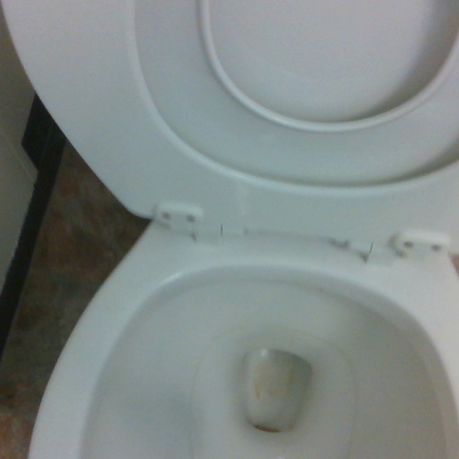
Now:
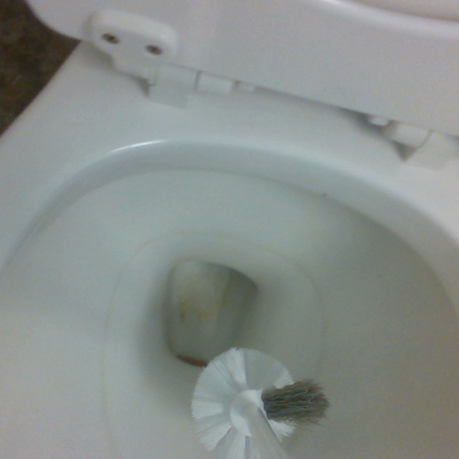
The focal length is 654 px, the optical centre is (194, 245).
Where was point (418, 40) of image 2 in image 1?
[332, 198]
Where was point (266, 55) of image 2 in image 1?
[253, 213]
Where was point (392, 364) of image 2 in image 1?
[404, 412]
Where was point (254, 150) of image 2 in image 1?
[266, 266]
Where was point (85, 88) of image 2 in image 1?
[160, 241]
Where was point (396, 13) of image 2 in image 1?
[316, 185]
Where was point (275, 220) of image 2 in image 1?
[304, 312]
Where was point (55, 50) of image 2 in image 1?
hidden
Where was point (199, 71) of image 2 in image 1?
[221, 225]
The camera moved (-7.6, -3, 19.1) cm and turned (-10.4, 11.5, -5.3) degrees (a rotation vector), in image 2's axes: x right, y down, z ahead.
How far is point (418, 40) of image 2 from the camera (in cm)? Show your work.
Match in image 1: (332, 198)
Lens distortion: small
Corrected for the turn = (332, 198) rotated by (10.4, -11.5, 5.3) degrees = (210, 85)
Disparity in x = 210 - 418 = -208 px
Pixels from centre = 210 - 194 = 16 px
Depth = (focal length × move right - pixels from centre × move ahead) / disparity = (654 × (-7.6) - 16 × 19.1) / (-208) = (-4970.4 - 305.6) / (-208) = -5276 / (-208) = 25.4 cm
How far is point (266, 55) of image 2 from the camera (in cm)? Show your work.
Match in image 1: (253, 213)
Lens distortion: small
Corrected for the turn = (253, 213) rotated by (10.4, -11.5, 5.3) degrees = (129, 91)
Disparity in x = 129 - 266 = -137 px
Pixels from centre = 129 - 194 = -65 px
Depth = (focal length × move right - pixels from centre × move ahead) / disparity = (654 × (-7.6) - (-65) × 19.1) / (-137) = (-4970.4 - (-1241.5)) / (-137) = -3728.9 / (-137) = 27.2 cm
